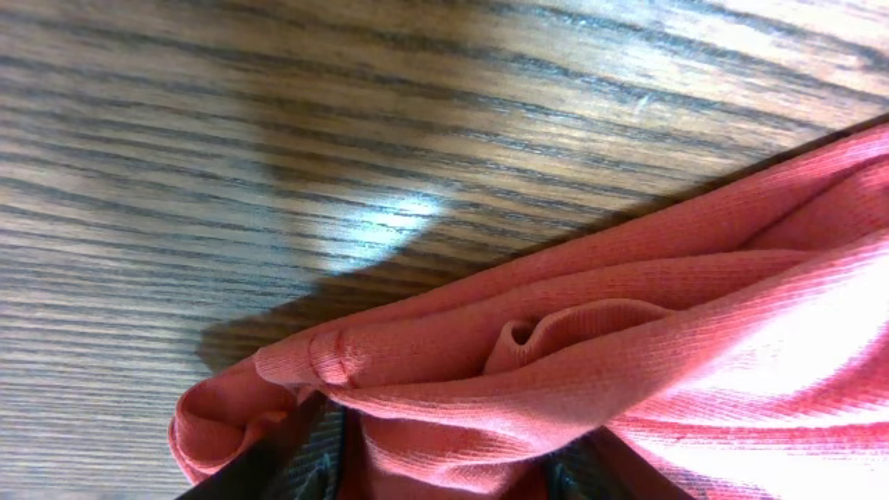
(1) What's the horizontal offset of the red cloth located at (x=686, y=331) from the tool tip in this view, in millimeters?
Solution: right: 35 mm
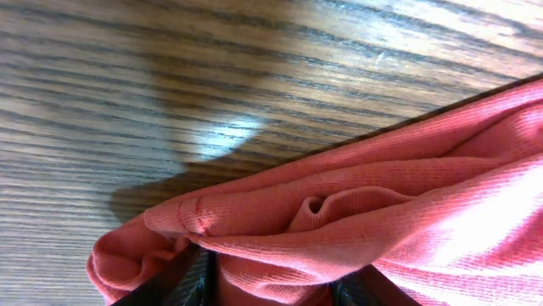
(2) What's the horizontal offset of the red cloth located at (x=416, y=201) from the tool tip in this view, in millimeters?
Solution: right: 35 mm
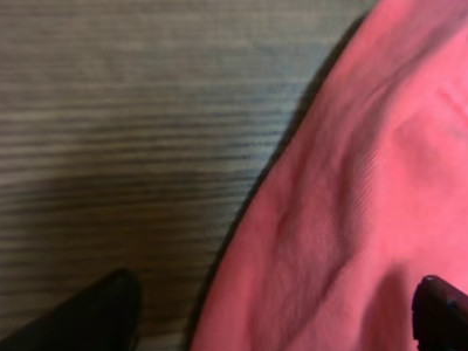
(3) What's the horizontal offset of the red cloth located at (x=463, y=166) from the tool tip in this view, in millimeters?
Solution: right: 56 mm
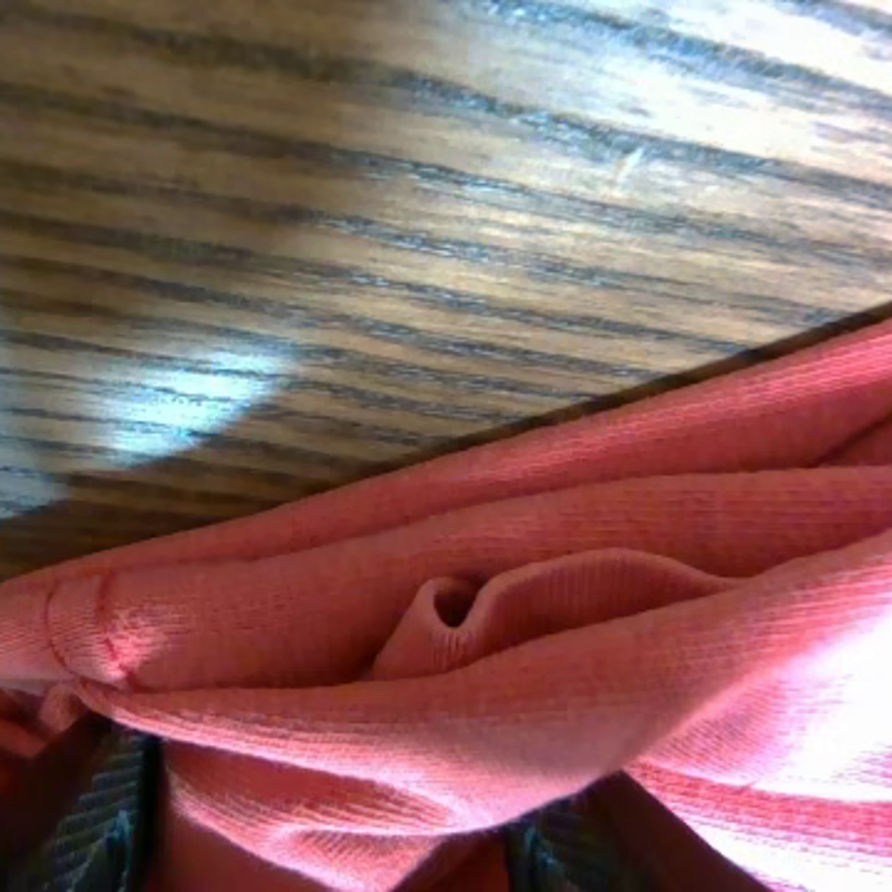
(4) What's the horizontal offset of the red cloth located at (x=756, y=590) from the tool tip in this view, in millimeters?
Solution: right: 36 mm
